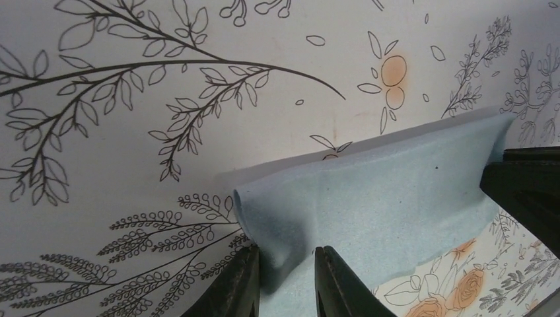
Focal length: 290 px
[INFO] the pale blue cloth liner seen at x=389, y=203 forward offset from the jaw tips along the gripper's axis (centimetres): 2.8
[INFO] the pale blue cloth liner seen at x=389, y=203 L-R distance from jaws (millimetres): 43 to the right
